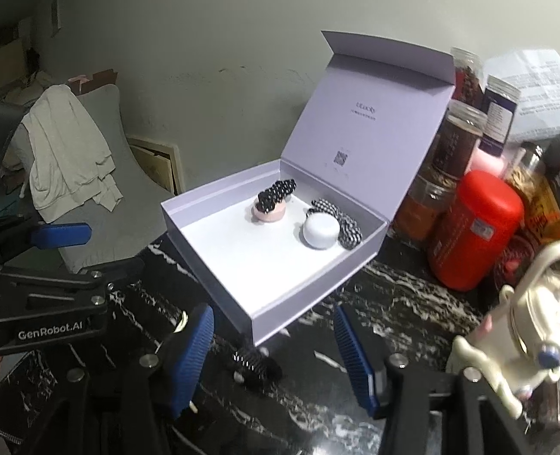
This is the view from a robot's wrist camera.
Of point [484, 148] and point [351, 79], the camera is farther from point [351, 79].
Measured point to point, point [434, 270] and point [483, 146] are 205mm apart.
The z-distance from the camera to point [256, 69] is 561mm.
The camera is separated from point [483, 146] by 299mm.
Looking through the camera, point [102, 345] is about 235mm away.
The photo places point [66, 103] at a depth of 603mm.
